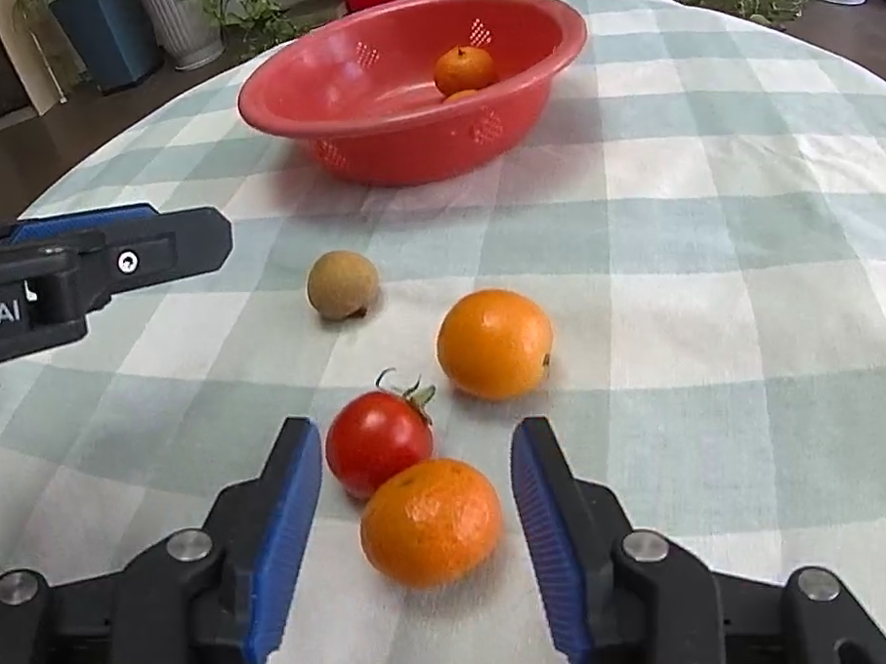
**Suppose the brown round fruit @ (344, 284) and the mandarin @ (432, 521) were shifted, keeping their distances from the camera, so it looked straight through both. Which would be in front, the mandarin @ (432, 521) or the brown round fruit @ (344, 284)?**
The mandarin

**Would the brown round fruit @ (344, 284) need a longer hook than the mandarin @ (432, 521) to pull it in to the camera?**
Yes

